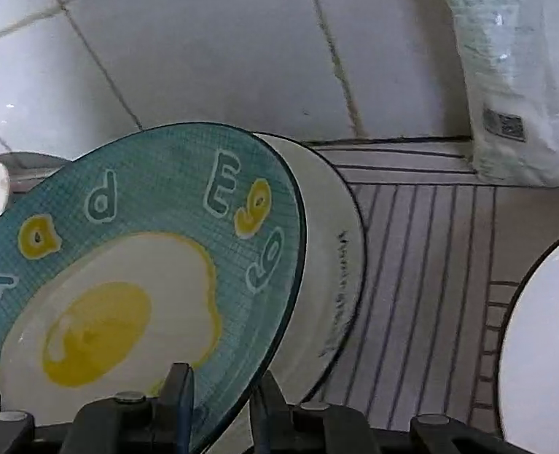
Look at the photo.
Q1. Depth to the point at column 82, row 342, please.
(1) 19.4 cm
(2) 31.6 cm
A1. (1)

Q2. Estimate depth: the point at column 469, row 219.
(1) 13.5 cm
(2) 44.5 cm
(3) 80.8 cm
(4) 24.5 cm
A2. (4)

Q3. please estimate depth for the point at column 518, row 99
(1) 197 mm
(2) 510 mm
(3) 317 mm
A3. (1)

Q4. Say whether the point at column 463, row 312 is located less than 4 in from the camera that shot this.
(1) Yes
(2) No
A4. (2)

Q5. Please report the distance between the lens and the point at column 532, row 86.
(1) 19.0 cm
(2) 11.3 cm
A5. (1)

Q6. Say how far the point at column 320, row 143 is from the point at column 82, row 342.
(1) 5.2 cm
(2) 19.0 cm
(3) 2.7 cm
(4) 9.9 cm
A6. (2)

